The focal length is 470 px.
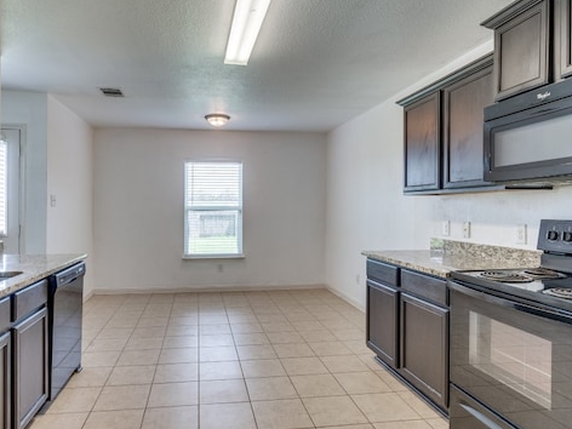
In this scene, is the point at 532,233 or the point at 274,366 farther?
the point at 274,366

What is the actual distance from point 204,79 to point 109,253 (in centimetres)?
363

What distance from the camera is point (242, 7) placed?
270 centimetres

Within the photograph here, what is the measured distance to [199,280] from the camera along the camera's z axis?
23.2ft

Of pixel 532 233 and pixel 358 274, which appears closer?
pixel 532 233

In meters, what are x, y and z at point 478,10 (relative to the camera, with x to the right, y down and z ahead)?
(1.13, -1.19, 2.73)

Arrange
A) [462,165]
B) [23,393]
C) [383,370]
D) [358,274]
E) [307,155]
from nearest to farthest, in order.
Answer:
[23,393], [462,165], [383,370], [358,274], [307,155]

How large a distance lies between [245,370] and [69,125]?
3836 mm

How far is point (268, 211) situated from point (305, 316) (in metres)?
2.29

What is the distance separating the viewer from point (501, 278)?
2179 mm

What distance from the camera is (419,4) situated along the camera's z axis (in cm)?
266

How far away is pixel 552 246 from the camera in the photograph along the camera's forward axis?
2.46 metres

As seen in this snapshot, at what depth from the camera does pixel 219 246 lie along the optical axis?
719 cm

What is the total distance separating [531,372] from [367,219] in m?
3.78

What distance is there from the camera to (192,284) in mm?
7074

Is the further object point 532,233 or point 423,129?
point 423,129

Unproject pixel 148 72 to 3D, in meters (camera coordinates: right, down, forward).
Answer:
(-1.17, -1.21, 4.09)

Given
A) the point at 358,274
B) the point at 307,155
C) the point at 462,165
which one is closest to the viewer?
the point at 462,165

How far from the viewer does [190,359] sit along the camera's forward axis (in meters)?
3.84

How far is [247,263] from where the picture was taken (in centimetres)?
719

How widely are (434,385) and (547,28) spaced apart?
6.50 ft

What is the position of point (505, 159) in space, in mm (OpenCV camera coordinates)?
(1135, -284, 2376)

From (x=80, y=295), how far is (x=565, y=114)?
3410 mm
